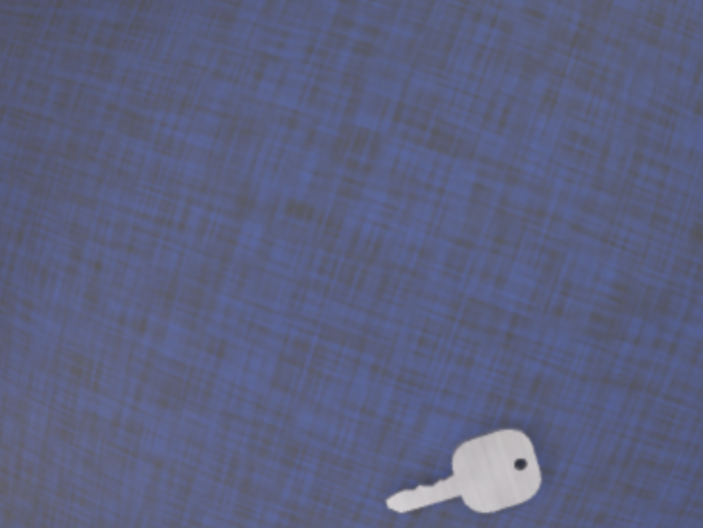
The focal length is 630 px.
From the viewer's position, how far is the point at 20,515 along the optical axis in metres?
0.195

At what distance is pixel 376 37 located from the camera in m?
0.172

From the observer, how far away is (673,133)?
16.4 centimetres

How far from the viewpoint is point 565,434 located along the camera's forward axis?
17.2cm

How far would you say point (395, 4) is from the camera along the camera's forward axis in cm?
17.1

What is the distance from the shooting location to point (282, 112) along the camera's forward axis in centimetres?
17.7

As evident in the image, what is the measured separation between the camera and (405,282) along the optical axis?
17.5cm

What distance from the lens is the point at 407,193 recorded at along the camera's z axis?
0.570ft
